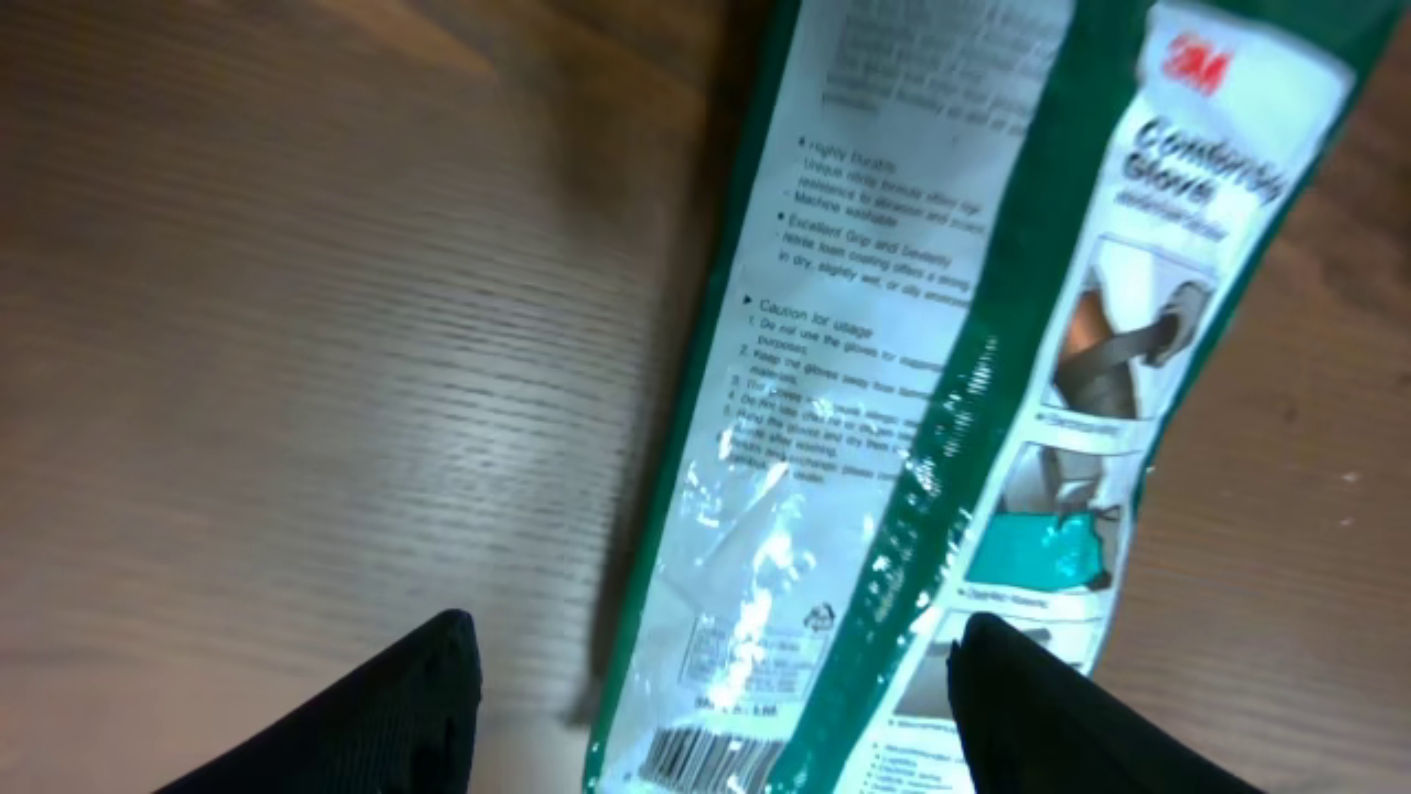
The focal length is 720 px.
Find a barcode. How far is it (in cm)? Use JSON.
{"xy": [693, 750], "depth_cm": 19.5}
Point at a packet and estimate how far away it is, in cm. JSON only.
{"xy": [1026, 164], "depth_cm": 14.5}
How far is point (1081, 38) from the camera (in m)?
0.139
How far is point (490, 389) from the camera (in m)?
0.195
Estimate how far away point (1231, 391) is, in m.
0.223
